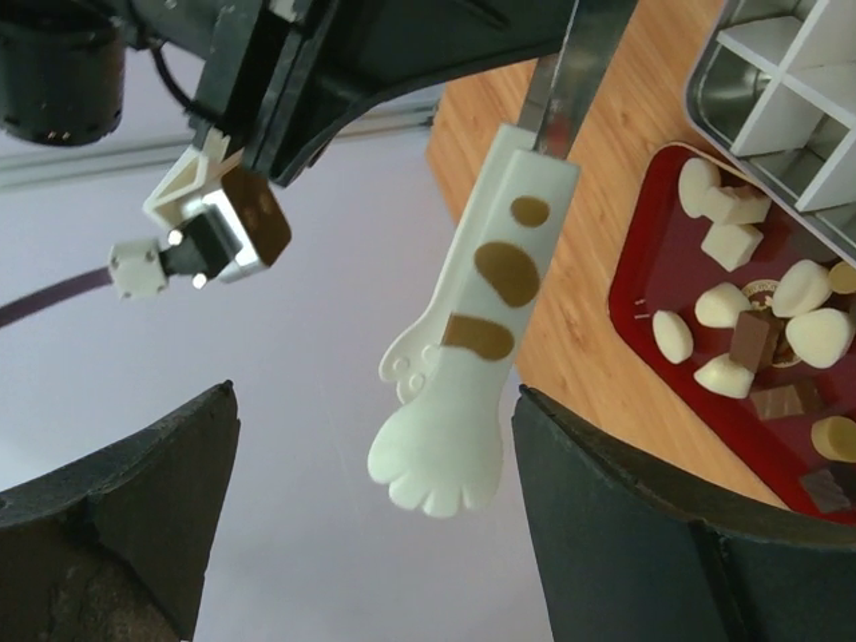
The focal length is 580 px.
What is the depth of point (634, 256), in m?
0.452
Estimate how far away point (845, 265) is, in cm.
28.8
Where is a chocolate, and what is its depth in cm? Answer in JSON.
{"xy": [759, 328], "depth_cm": 34.8}
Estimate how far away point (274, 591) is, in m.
0.582
